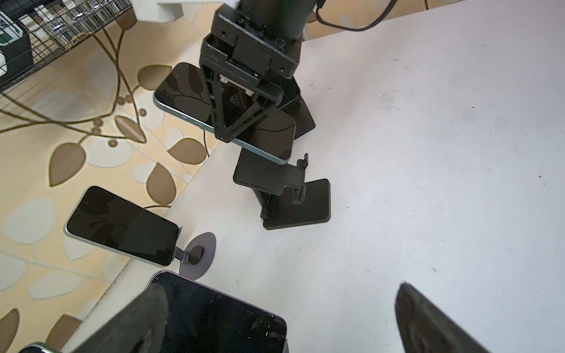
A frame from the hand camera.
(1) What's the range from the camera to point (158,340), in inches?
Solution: roughly 3.6 in
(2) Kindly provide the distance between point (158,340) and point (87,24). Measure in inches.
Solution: roughly 16.6 in
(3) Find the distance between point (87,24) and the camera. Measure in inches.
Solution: roughly 12.7 in
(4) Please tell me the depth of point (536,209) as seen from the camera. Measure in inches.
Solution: roughly 9.2 in
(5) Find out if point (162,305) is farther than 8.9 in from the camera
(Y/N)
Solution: N
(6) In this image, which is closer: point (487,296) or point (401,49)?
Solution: point (487,296)
